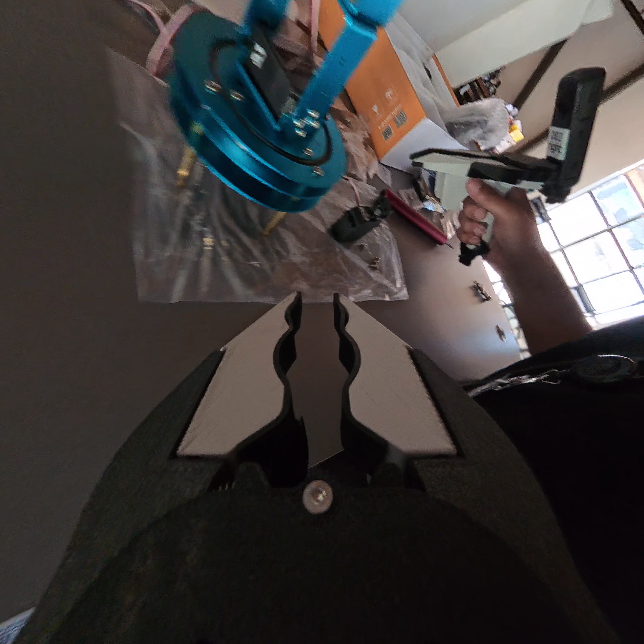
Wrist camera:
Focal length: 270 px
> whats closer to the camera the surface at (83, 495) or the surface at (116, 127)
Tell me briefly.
That would be the surface at (83, 495).
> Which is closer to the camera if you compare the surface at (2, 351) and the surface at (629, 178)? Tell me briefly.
the surface at (2, 351)
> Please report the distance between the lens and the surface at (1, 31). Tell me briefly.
The depth is 6.2 inches.
